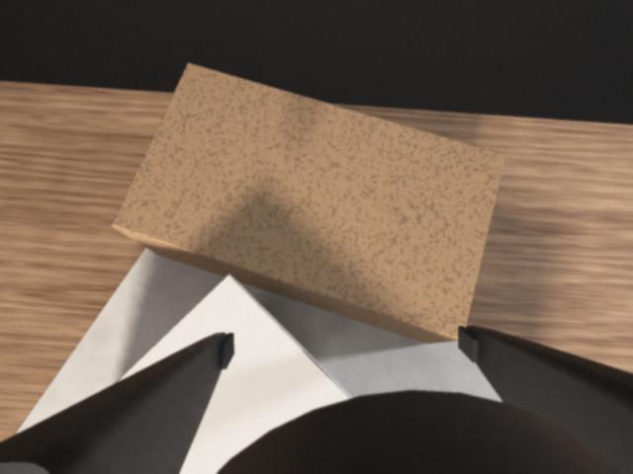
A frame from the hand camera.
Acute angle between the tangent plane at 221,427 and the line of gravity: 90 deg
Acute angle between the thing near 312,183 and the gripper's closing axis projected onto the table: 20 deg
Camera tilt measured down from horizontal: 75 deg
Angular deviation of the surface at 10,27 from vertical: 0 deg
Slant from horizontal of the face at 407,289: 0 deg
